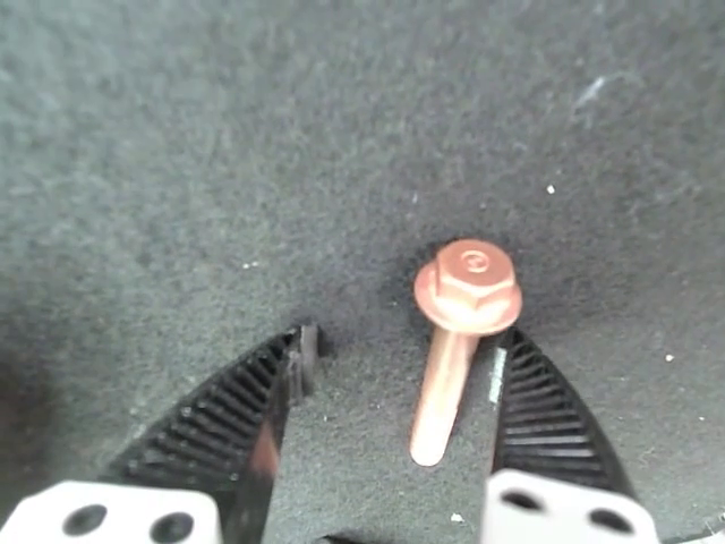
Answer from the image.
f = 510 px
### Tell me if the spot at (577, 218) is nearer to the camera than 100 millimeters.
no

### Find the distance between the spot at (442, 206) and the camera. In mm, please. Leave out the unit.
115

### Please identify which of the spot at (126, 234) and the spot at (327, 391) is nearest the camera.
spot at (126, 234)

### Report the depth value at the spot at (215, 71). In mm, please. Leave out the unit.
92

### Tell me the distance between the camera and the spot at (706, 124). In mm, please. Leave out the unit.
109

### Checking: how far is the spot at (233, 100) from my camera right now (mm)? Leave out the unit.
96

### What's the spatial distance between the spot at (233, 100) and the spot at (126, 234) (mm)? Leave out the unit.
39

